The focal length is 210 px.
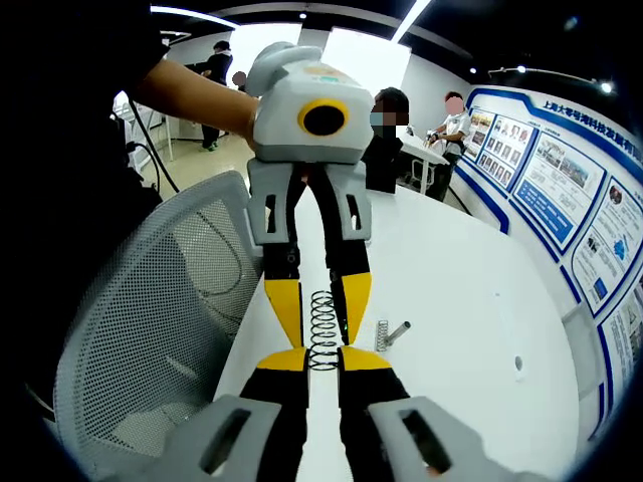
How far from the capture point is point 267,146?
117 millimetres

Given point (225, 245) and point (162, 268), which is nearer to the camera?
point (162, 268)

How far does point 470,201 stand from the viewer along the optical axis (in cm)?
287.2

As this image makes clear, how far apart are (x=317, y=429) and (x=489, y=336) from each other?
40.0 centimetres

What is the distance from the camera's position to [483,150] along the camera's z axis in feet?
8.31

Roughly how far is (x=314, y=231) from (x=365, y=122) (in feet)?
1.14

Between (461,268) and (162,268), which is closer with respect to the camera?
(162,268)

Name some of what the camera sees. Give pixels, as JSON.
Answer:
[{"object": "grey mesh chair", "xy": [150, 331]}]

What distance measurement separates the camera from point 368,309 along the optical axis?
1.098 feet

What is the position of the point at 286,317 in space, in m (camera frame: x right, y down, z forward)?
(-0.023, 0.042, 0.122)

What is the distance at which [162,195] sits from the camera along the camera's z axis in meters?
1.65

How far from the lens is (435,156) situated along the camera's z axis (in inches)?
71.95

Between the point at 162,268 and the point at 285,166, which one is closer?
the point at 285,166

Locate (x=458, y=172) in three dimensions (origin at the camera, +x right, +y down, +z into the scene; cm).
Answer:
(256.4, -146.7, 330.4)

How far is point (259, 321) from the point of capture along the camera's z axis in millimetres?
277

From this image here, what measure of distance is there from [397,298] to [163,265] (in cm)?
37.2

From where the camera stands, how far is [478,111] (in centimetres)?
258.1

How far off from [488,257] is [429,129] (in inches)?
168.80
